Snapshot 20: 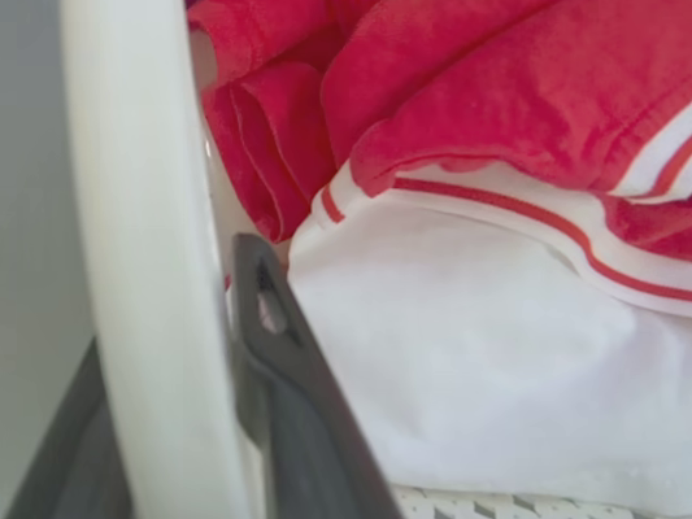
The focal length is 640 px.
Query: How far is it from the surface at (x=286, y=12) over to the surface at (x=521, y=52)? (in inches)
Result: approximately 2.5 in
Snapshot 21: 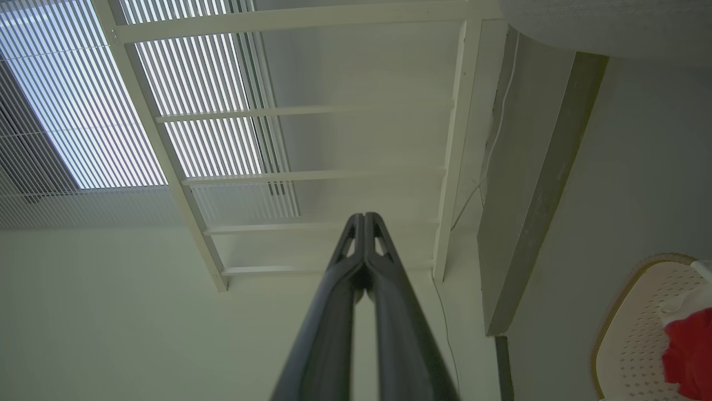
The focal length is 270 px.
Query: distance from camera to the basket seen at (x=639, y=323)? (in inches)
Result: approximately 14.8 in
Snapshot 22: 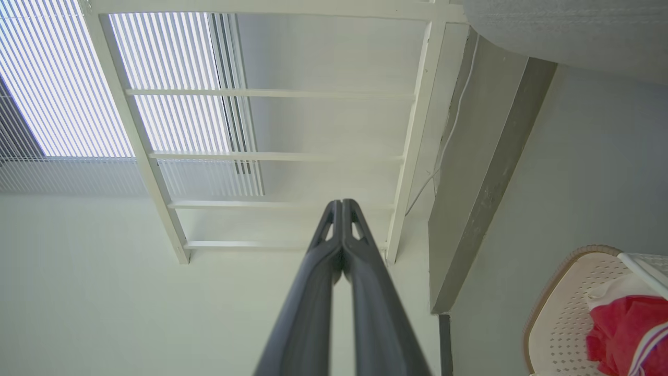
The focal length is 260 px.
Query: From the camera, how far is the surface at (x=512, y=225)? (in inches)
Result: approximately 26.1 in
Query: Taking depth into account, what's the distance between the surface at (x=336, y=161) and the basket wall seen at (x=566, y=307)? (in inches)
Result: approximately 23.8 in
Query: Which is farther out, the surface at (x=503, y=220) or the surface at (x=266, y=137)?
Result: the surface at (x=266, y=137)
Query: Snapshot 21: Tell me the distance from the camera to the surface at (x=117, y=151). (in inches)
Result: approximately 40.5 in
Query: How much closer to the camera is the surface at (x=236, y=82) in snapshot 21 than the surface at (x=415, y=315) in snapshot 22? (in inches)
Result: 9.6 in
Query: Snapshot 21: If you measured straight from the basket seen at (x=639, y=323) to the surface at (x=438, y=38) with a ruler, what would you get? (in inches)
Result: approximately 28.5 in
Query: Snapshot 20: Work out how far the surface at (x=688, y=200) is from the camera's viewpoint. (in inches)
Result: approximately 6.6 in
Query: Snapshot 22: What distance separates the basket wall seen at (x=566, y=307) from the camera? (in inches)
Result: approximately 15.7 in
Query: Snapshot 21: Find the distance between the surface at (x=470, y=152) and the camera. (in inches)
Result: approximately 38.0 in
